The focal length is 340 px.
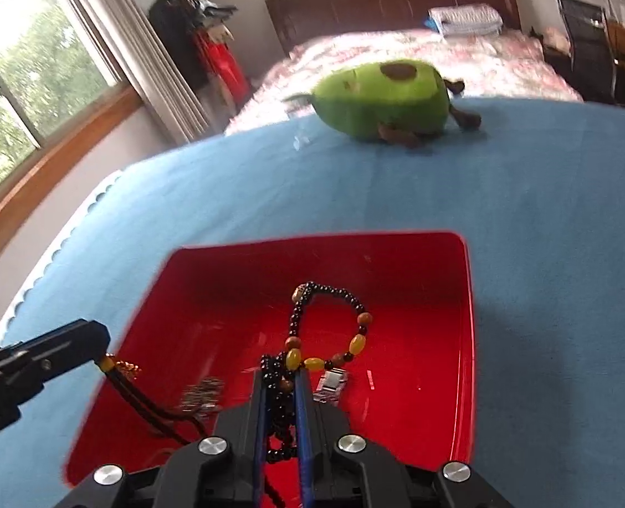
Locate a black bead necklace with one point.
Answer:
[336,297]

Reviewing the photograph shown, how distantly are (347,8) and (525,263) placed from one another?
2.480 meters

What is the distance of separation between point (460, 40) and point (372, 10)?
2.391ft

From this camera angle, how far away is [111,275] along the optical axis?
42.7 cm

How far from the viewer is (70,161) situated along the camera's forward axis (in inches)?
49.57

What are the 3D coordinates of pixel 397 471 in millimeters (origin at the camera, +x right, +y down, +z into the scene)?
(21, 48, 64)

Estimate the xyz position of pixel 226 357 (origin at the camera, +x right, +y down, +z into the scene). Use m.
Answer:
(-0.073, 0.087, 0.274)

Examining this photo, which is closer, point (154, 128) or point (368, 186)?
point (368, 186)

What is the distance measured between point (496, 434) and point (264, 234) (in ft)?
0.969

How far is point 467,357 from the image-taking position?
0.186m

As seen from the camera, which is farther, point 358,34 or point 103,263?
point 358,34

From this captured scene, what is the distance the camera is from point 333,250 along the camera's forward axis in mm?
247

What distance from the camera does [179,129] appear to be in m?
1.771

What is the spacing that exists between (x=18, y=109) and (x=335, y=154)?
5.229 ft

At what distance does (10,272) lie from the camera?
3.144ft

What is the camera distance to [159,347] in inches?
10.52

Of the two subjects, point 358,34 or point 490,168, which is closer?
point 490,168

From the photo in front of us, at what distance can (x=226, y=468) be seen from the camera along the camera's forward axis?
6.7 centimetres
